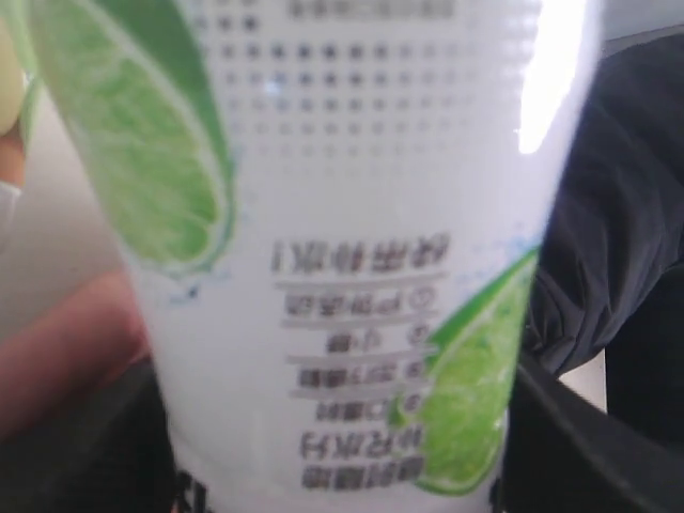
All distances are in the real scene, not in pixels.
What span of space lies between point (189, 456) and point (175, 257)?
1.35 inches

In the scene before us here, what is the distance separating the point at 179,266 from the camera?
0.061m

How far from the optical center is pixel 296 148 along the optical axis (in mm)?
52

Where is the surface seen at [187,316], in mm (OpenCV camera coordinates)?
(-19, 10, 64)

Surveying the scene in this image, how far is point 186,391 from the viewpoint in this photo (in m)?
0.072

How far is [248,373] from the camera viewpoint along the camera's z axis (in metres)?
0.065

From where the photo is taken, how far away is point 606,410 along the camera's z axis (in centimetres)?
57.1

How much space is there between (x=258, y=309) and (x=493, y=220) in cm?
2.9

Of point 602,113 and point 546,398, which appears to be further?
point 602,113

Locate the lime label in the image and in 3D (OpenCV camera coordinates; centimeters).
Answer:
(353, 214), at (0.1, -0.2, 5.5)

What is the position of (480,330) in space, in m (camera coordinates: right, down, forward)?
(0.018, 0.013, 0.067)

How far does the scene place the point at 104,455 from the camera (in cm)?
7.2

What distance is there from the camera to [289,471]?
2.73 inches

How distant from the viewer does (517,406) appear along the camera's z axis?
0.311 feet

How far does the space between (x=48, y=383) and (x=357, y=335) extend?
0.061 meters

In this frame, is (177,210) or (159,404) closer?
(177,210)

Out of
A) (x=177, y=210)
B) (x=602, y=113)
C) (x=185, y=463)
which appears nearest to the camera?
(x=177, y=210)

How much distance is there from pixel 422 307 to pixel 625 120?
394 millimetres
